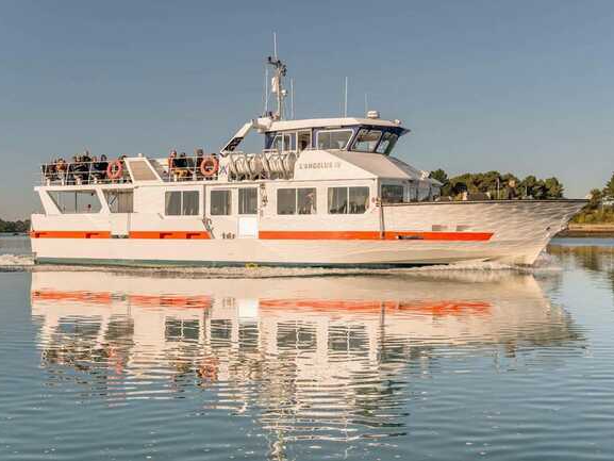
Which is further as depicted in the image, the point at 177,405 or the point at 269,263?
the point at 269,263

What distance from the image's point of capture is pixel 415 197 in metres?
34.3

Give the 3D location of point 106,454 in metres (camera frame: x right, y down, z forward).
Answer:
(-2.11, 2.36, 7.82)

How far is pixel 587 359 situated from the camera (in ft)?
41.9

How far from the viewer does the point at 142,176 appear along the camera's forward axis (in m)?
39.5

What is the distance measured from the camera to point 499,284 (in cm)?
2754

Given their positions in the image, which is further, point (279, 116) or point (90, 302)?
point (279, 116)

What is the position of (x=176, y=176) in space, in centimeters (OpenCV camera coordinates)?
(-681, -283, 3853)

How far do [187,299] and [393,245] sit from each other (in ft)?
41.0

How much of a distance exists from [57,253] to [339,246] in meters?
16.9

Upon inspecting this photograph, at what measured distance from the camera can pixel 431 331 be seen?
15965 mm

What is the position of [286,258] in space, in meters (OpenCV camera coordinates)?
(-0.96, 1.32, 35.20)

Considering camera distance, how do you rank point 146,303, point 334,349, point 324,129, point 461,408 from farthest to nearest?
point 324,129 → point 146,303 → point 334,349 → point 461,408

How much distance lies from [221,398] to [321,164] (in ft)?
81.0

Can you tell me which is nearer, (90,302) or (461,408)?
(461,408)

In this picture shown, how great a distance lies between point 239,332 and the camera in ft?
52.8

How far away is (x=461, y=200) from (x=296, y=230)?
789 cm

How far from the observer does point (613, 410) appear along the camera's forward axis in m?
9.38

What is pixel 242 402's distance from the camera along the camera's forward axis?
9.82 metres

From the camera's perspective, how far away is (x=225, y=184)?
3678cm

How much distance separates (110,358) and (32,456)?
526cm

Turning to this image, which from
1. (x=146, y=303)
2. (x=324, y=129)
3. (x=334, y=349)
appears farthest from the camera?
(x=324, y=129)

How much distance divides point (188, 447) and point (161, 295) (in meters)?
17.1
